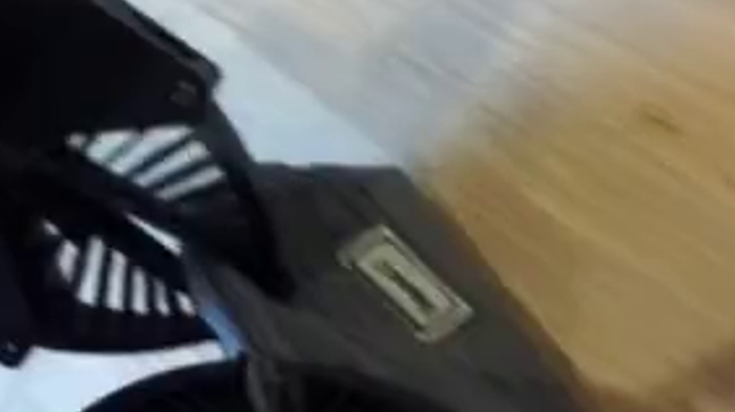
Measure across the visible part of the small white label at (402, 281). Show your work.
Real size ≈ 3.5 cm
Endpoints: (360, 239), (452, 331)
Size in the image = √((452 - 360)² + (331 - 239)²) = 130 px
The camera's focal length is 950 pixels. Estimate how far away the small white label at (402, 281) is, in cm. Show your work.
Depth = focal length × real size / size in the image = 950 × 3.5 / 130 = 25.6 cm
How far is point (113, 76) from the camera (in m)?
0.200
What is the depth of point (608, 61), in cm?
30.0
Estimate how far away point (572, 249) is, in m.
0.298
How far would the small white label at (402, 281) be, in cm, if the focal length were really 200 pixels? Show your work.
Depth = focal length × real size / size in the image = 200 × 3.5 / 130 = 5.4 cm
